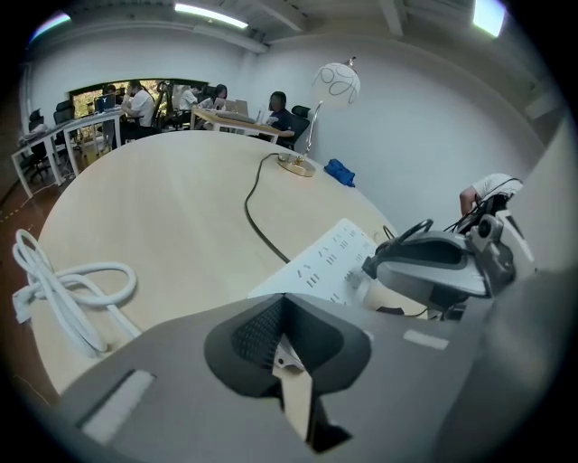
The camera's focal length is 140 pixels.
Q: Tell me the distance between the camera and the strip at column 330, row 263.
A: about 0.152 meters
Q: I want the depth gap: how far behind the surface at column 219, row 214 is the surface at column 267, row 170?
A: about 0.179 meters
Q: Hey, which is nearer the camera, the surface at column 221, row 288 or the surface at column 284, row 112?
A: the surface at column 221, row 288
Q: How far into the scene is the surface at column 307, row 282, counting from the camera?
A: about 0.125 meters
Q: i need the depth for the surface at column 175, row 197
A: about 0.172 meters
